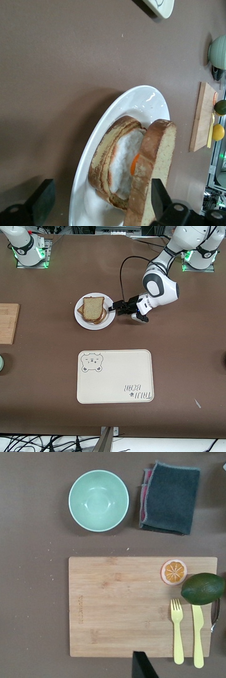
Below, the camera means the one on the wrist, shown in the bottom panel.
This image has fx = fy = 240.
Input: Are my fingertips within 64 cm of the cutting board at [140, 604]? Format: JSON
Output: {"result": true}
